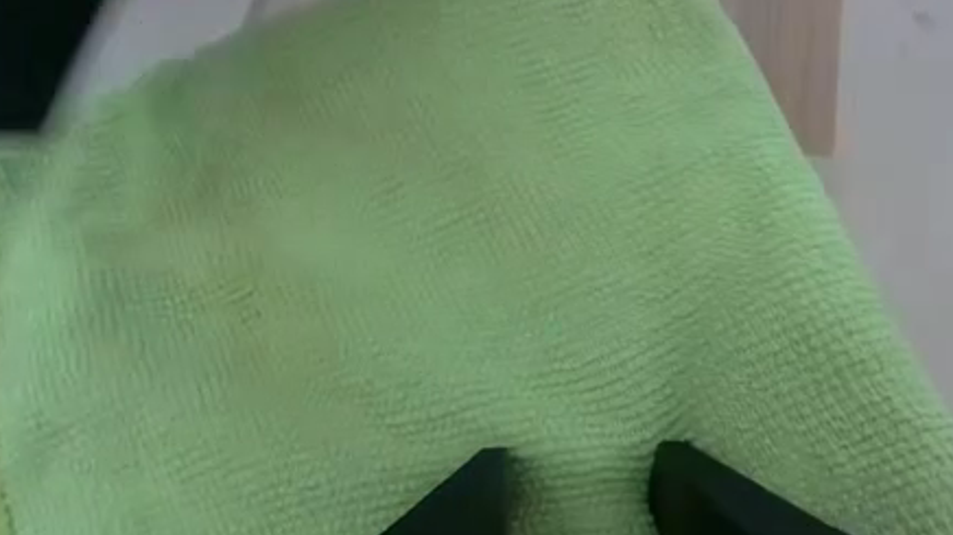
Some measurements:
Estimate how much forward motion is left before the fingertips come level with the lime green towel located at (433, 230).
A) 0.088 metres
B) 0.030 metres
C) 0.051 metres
B) 0.030 metres
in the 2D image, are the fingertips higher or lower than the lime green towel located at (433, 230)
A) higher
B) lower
B) lower
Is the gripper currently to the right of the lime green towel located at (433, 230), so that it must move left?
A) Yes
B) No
A) Yes
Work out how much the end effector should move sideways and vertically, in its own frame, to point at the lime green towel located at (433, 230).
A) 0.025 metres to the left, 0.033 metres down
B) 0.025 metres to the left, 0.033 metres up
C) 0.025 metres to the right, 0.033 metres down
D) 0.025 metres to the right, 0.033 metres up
B) 0.025 metres to the left, 0.033 metres up
